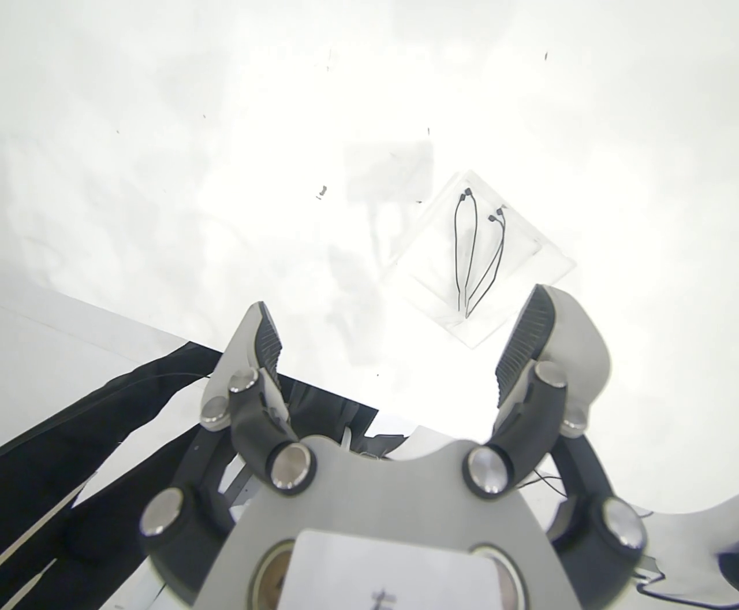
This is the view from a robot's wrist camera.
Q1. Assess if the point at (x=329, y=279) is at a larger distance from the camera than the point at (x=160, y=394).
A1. No.

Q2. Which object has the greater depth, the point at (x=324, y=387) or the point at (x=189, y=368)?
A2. The point at (x=189, y=368).

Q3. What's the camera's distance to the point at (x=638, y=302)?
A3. Roughly 20.8 centimeters.

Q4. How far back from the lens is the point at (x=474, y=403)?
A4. Roughly 27.4 centimeters.

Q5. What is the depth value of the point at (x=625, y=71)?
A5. Roughly 15.3 centimeters.

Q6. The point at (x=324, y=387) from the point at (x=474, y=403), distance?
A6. Roughly 16.7 centimeters.

